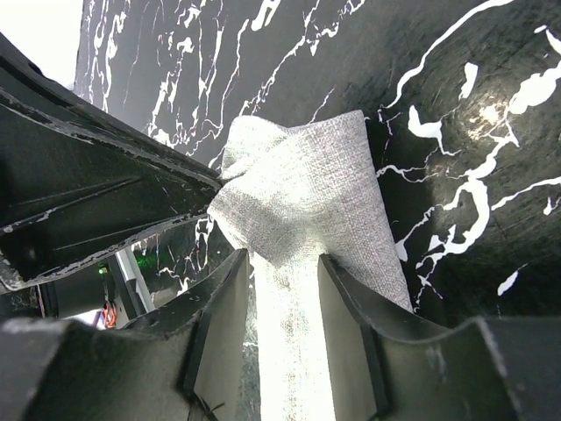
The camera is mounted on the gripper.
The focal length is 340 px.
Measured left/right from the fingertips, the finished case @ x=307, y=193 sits 0.4in right.
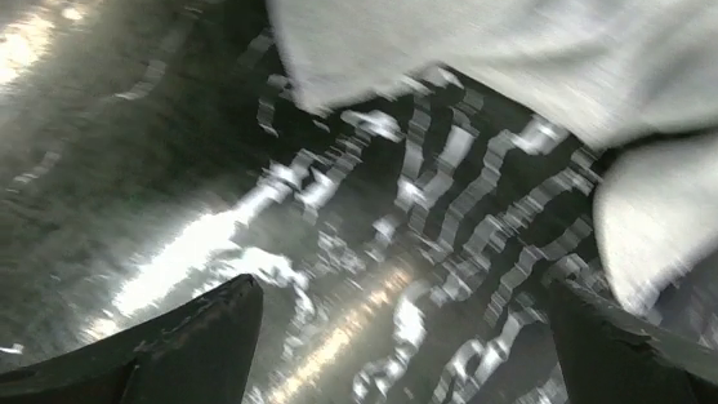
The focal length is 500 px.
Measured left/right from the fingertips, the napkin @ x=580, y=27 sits 2.7in right.
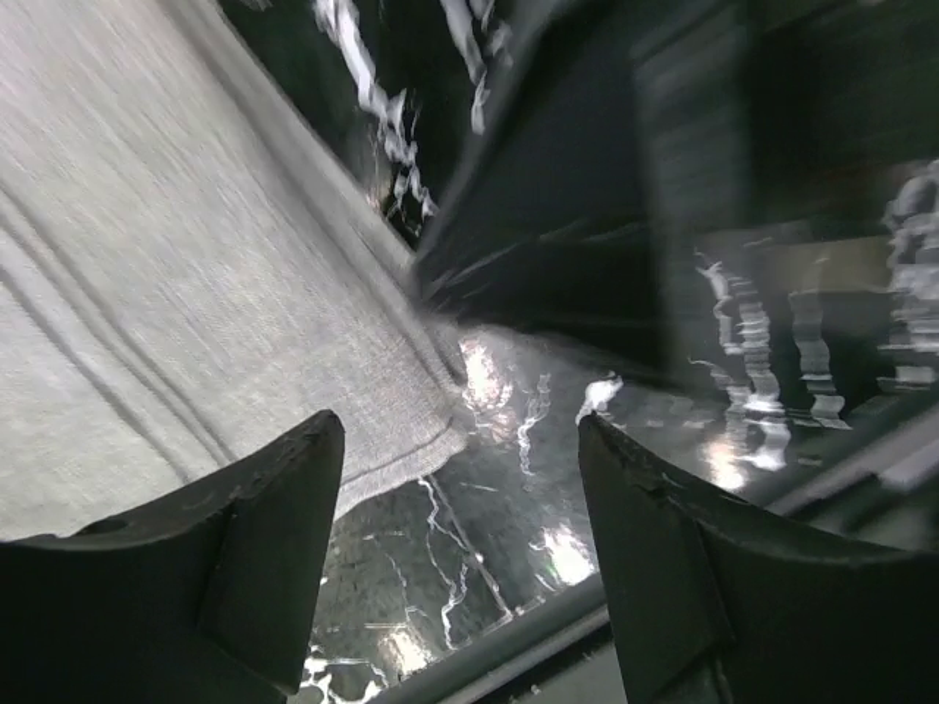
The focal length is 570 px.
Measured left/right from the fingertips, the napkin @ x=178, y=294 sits 3.6in left.
